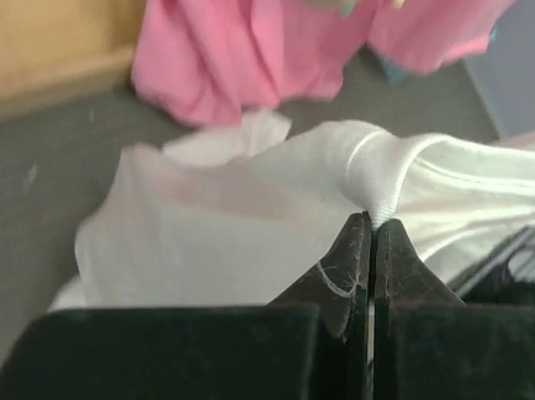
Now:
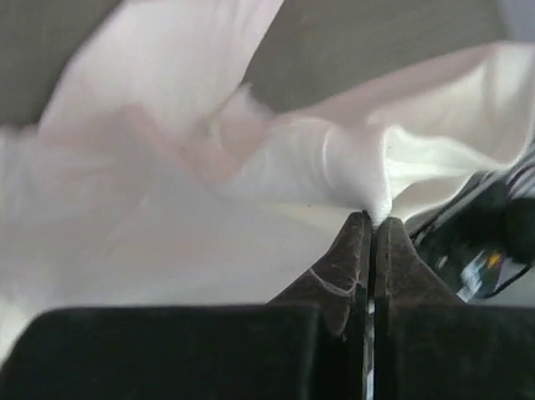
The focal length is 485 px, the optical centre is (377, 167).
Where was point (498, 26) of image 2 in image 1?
[484, 126]
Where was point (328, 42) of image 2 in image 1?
hidden
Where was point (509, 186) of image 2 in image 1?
[509, 270]
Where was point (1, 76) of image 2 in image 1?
[69, 219]
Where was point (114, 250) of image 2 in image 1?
hidden
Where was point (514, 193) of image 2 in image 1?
[515, 277]
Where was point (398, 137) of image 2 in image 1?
moved
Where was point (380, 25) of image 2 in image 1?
hidden
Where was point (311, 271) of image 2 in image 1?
on the gripper
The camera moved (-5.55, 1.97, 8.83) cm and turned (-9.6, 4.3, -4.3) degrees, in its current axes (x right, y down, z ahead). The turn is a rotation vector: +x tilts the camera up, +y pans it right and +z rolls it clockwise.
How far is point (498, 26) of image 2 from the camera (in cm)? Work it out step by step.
Match in image 1: (484, 126)
Lens distortion: small
Corrected for the turn = (484, 126) rotated by (9.6, -4.3, 4.3) degrees = (455, 50)
Shift in x = 455 - 498 = -43 px
Pixels from centre = 455 - 377 = 78 px
Depth = (focal length * move right - pixels from centre * move ahead) / shift = (485 * (-5.55) - 78 * 8.83) / (-43) = (-2691.75 - 688.74) / (-43) = -3380.49 / (-43) = 78.6 cm
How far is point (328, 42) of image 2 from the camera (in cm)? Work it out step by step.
Match in image 1: hidden, so can't triangulate
Depth: about 56.6 cm
